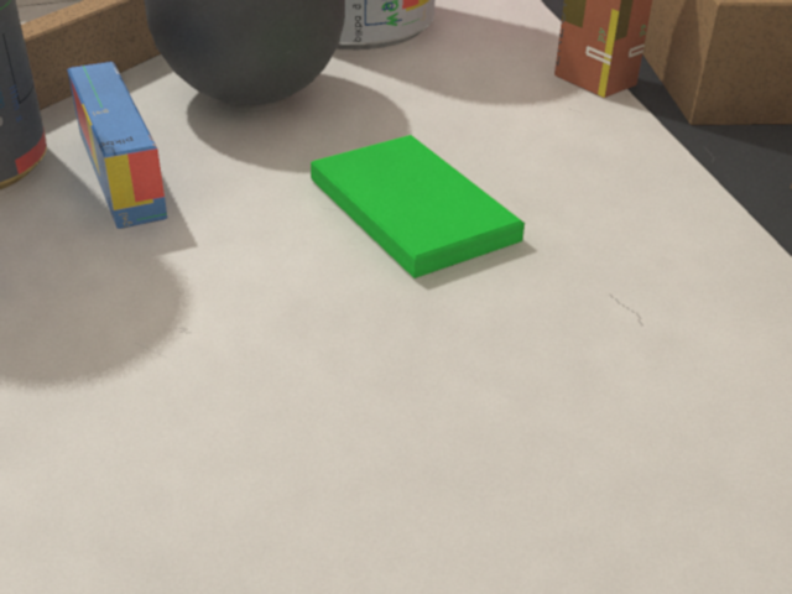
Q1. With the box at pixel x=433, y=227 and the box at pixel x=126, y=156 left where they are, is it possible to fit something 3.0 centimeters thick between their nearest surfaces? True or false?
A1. true

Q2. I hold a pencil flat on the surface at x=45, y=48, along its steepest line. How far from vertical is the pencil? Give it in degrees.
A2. 0°

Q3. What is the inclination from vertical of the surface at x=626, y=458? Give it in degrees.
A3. 90°

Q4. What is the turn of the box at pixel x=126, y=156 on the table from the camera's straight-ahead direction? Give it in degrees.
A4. 25°

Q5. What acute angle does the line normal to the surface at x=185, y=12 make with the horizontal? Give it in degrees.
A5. 13°

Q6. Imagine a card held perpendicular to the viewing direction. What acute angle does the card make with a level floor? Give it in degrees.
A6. 53°

